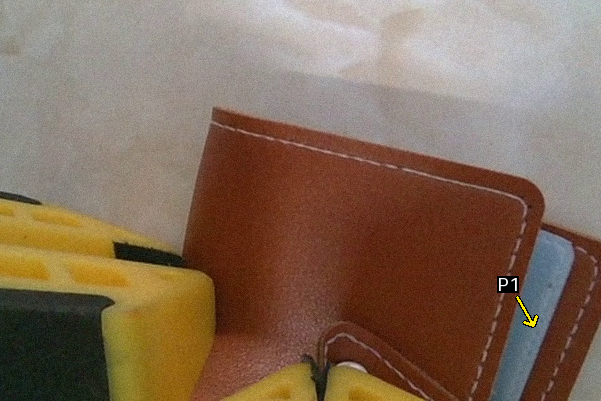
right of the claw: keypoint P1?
Yes
